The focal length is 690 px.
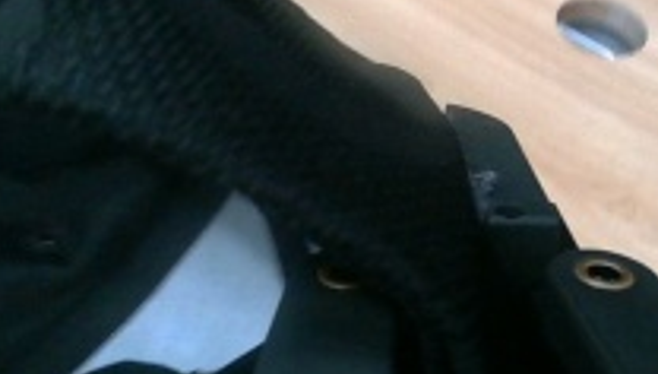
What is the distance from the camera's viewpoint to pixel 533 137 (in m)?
0.316

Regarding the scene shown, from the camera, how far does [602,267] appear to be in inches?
2.92

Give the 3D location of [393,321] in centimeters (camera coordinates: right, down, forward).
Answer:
(0.7, 1.3, 7.0)

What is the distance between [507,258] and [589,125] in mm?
264

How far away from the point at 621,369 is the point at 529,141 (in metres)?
0.269

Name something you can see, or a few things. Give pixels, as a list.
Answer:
- cap [172,90]

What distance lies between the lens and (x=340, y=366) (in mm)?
63

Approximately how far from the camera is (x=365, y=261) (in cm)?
7.2

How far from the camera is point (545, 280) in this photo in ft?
0.243

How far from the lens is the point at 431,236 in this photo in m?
0.077

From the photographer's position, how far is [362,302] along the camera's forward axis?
0.072 meters

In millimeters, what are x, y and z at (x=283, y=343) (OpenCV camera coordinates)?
(-4, 14, 66)

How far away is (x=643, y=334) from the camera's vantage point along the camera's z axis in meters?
0.063
